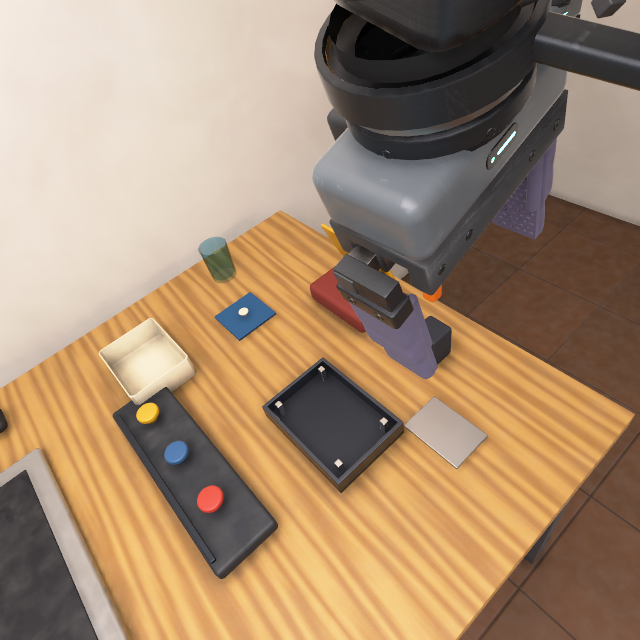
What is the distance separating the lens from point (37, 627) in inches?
28.79

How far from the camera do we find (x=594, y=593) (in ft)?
4.168

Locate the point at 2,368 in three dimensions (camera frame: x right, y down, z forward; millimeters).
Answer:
(-783, 120, 1174)

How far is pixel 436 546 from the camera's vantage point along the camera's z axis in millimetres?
732

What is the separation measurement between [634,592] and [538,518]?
0.830m

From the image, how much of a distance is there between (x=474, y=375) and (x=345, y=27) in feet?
2.763

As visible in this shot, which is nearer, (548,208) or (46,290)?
(46,290)

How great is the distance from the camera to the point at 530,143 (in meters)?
0.182

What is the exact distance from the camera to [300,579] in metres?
0.733

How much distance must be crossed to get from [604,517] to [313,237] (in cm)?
117.0

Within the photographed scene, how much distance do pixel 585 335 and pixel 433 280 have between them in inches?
75.09

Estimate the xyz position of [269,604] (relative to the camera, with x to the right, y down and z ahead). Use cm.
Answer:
(-7.6, 42.9, 71.8)

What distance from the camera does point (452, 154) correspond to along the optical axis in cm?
15.1

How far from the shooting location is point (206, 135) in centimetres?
122.7

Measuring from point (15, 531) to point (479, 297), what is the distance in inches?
69.77

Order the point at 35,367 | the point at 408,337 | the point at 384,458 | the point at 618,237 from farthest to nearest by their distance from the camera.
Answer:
the point at 618,237
the point at 35,367
the point at 384,458
the point at 408,337

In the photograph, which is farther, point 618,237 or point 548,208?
point 548,208

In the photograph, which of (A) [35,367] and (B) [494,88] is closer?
(B) [494,88]

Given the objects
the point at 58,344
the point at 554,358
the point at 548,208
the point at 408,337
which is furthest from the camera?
the point at 548,208

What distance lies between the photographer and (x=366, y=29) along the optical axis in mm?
170

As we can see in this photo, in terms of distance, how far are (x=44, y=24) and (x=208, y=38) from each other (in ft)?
1.147

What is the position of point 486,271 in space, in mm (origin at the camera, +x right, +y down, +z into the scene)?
(746, -217, 2132)

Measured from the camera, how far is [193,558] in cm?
78.2
